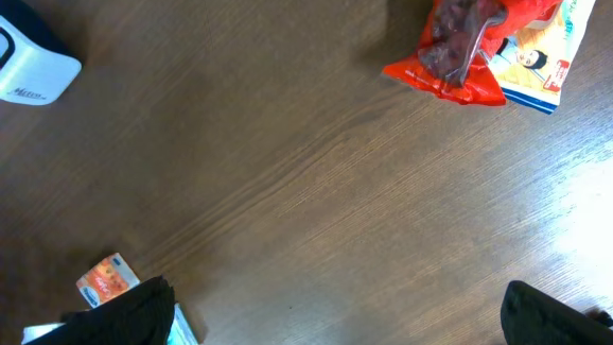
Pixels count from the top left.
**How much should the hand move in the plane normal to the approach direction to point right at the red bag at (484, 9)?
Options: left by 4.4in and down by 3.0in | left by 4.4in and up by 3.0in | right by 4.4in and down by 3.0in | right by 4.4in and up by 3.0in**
right by 4.4in and up by 3.0in

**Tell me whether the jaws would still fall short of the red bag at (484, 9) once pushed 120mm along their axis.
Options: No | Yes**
Yes

